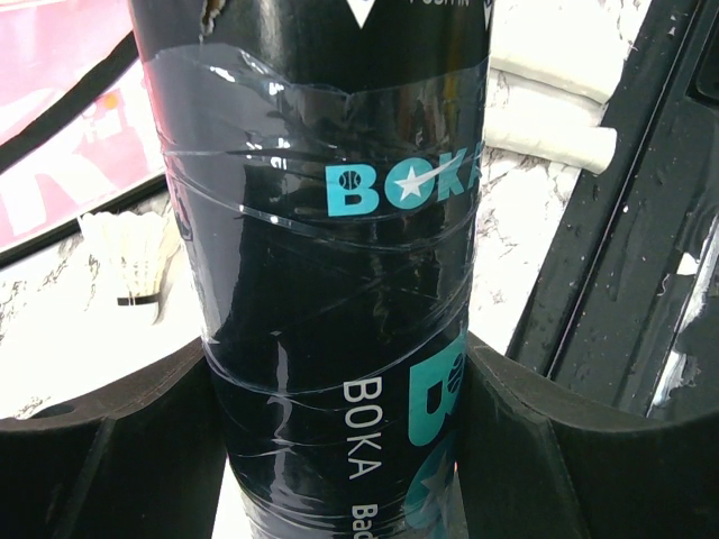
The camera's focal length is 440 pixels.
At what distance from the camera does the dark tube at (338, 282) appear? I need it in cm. It's roughly 7.7 centimeters from the lens.
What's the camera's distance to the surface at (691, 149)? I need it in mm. The surface at (691, 149) sits about 311 millimeters away.
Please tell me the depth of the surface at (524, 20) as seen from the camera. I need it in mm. It's roughly 336 millimeters from the lens.
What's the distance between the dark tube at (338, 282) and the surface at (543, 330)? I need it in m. About 0.262 meters.
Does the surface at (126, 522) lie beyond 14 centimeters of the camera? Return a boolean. false
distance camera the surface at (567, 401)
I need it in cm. Around 8.1 centimeters.
